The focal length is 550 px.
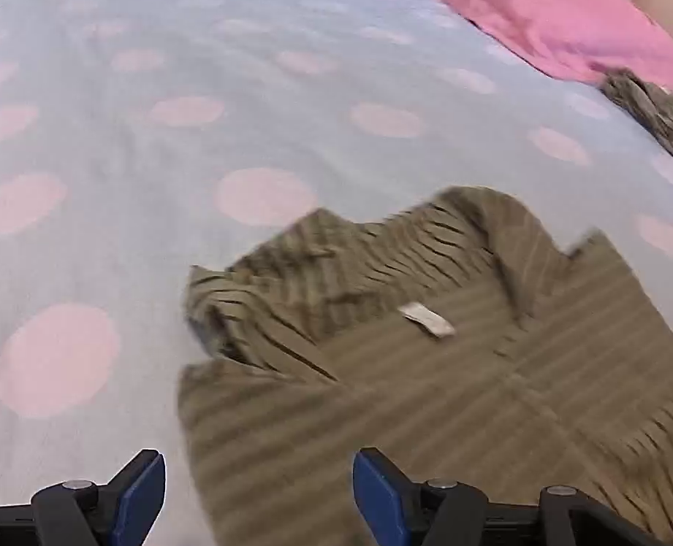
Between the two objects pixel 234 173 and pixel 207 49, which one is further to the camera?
pixel 207 49

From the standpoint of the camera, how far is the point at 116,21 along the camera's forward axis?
63.6 centimetres

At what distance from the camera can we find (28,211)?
331 mm

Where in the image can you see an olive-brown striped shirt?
(465, 355)

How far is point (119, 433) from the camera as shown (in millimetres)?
233

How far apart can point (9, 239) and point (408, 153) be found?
0.329 meters

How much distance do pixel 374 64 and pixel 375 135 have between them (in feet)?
0.577

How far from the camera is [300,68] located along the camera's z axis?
22.69 inches

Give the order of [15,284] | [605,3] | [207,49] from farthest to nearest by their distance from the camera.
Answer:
[605,3] > [207,49] > [15,284]

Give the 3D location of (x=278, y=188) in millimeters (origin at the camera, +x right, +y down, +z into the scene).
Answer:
(-42, -63, 405)

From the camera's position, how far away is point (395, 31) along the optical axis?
72.9 centimetres

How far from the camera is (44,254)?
0.304 m

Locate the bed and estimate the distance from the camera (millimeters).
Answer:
(114, 63), 534 millimeters

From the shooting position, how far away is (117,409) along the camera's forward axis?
0.242 meters

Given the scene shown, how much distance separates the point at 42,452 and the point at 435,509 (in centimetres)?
20.0

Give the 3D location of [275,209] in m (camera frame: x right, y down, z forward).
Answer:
(-0.042, -0.045, 0.385)

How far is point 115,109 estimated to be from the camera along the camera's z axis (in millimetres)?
458

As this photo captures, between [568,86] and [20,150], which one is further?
[568,86]

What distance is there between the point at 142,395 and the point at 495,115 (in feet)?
1.567
